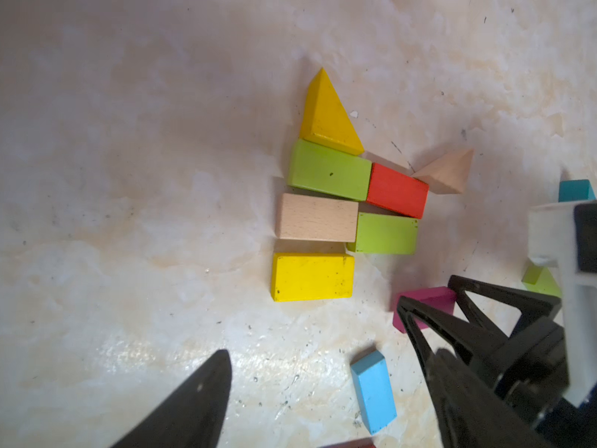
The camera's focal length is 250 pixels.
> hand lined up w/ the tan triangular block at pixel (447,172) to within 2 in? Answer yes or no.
no
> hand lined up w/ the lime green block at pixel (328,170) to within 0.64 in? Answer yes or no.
no
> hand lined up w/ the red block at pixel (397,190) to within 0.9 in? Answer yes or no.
no
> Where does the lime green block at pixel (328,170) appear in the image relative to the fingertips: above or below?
above
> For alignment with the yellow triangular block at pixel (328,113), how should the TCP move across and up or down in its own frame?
left: 0.1 cm; up: 7.3 cm
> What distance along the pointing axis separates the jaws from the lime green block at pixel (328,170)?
about 11.4 cm
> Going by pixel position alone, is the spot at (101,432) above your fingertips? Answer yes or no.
no
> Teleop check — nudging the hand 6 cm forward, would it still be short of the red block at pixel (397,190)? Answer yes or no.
yes
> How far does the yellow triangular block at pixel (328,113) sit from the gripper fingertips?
about 13.4 cm
